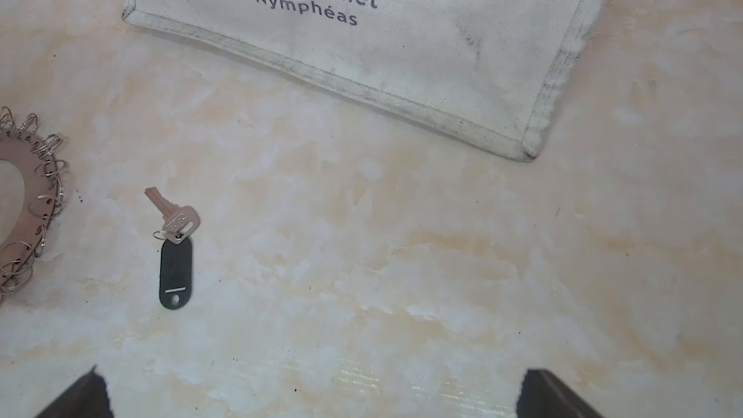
Suppose a grasp at the current spot misses the key seen at (x=176, y=251). Seen from the camera, which side of the empty grasp is the key seen at (x=176, y=251) on, left or right?
(A) right
(B) left
Answer: B
Suppose the left side of the image were blacked out. Would the key seen at (x=176, y=251) be hidden?
(A) no
(B) yes
Answer: B
